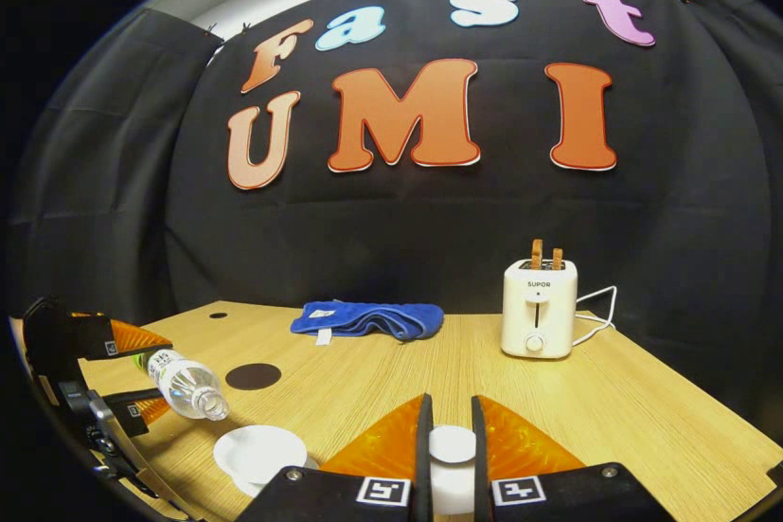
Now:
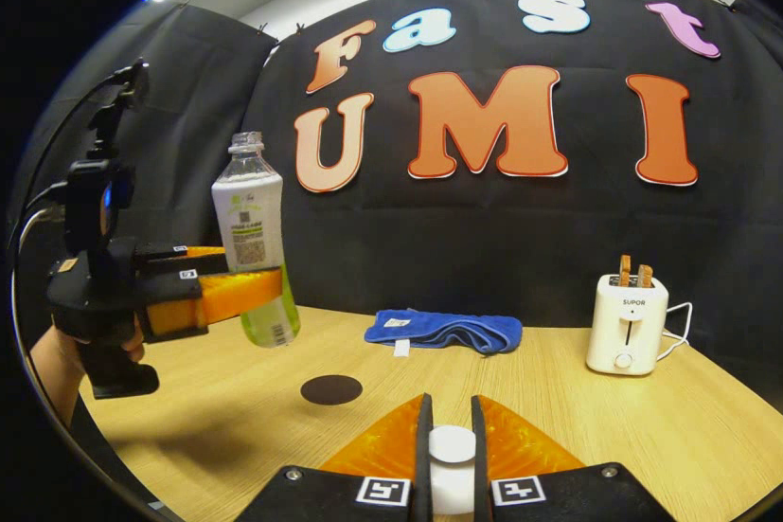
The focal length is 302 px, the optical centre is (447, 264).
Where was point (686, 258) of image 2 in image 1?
[607, 242]
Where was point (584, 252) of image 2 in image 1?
[500, 238]
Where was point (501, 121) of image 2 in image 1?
[416, 114]
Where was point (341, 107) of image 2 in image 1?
[270, 105]
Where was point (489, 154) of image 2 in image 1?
[405, 146]
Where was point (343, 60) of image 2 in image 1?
[277, 59]
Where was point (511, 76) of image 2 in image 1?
[430, 69]
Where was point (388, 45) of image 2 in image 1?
[321, 43]
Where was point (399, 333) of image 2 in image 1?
[322, 323]
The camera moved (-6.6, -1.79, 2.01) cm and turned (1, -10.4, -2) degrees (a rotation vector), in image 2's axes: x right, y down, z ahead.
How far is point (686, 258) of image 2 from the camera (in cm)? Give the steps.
Match in image 1: (607, 242)
Lens distortion: too large to triangulate
Estimated depth ≈ 52.2 cm
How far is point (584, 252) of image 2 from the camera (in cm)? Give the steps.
Match in image 1: (500, 238)
Lens distortion: too large to triangulate
Estimated depth ≈ 62.6 cm
